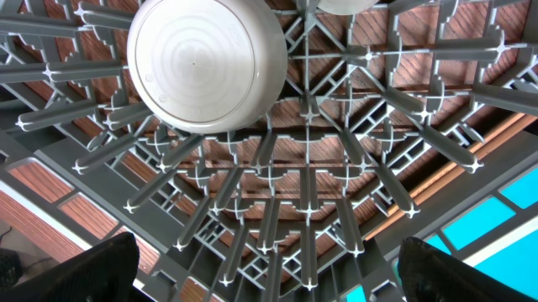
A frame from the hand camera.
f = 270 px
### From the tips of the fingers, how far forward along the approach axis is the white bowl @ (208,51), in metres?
0.113 metres or so.

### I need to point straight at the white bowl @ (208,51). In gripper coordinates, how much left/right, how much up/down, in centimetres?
Move the gripper 3.9 centimetres left and 5.3 centimetres up.

